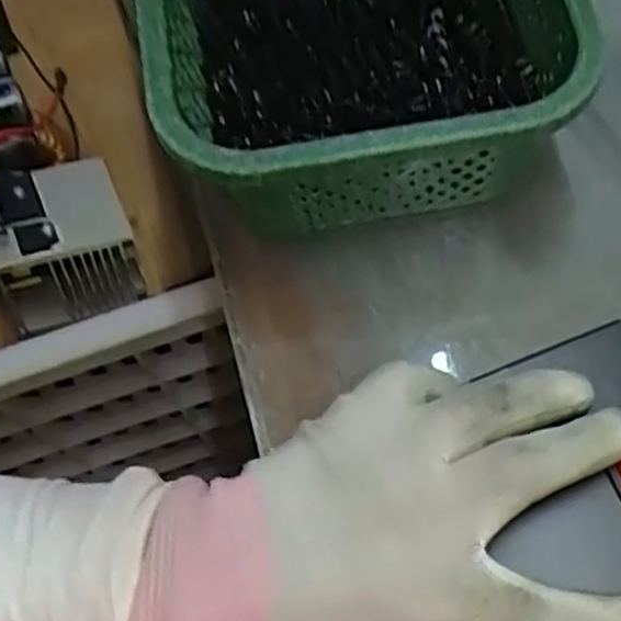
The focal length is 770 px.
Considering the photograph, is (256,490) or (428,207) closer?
(256,490)

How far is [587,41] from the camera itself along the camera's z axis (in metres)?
0.294

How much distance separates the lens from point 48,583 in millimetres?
240

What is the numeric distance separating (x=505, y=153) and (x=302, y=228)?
3.71 inches

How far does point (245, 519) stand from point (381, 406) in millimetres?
59

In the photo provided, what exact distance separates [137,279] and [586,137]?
25.8 centimetres

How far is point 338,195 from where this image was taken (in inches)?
12.99

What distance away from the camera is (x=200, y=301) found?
1.445 ft

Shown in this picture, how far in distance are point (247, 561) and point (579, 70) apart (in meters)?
0.207

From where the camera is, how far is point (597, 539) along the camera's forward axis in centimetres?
25.0

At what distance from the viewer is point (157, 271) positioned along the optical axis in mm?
503

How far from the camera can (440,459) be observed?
245 mm

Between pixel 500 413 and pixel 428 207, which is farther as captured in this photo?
pixel 428 207

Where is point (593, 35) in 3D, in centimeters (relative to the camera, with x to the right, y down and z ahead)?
(10.6, -10.0, 29.6)

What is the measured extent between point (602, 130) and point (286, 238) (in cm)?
14.9

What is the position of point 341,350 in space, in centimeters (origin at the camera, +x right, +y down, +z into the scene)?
(1.4, 1.8, 33.1)

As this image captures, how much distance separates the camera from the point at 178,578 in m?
0.241

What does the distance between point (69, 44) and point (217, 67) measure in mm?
300

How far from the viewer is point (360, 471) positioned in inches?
9.69

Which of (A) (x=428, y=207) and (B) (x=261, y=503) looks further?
(A) (x=428, y=207)

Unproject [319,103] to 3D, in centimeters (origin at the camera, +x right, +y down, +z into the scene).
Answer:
(0.6, -8.5, 35.2)
